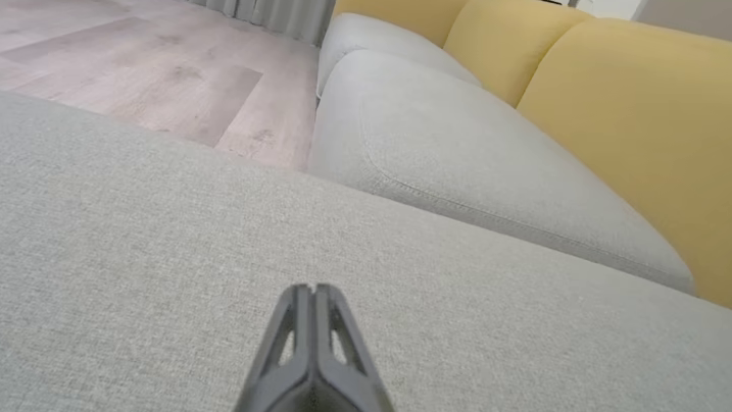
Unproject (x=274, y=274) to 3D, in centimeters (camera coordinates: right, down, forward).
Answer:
(-5.2, 3.9, 27.9)

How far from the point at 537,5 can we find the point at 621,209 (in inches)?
51.68

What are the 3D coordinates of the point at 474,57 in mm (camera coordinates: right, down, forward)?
(443, -614, 2218)

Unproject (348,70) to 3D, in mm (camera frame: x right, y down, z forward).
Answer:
(-48, -344, 1324)

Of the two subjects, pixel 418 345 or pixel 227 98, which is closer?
pixel 418 345

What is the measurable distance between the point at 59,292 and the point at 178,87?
1670 millimetres

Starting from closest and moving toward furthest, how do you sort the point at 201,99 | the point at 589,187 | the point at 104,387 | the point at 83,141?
the point at 104,387 < the point at 83,141 < the point at 589,187 < the point at 201,99

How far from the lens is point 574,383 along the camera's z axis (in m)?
0.291

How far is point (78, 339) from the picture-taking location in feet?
0.626

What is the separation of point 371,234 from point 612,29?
4.280 feet

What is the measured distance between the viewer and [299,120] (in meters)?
1.887

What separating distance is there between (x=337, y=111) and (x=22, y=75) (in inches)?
37.73

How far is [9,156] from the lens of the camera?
29.9cm

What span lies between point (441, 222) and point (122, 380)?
329 millimetres

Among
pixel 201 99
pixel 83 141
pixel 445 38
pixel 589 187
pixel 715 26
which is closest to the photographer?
pixel 83 141

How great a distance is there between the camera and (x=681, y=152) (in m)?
0.969

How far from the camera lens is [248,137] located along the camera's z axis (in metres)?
1.544

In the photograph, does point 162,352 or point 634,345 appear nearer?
point 162,352

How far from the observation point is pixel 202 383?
0.640ft

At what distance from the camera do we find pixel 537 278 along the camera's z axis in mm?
408

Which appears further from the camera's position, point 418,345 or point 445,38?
point 445,38

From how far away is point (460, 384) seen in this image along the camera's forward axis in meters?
0.254

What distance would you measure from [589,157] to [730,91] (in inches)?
12.81
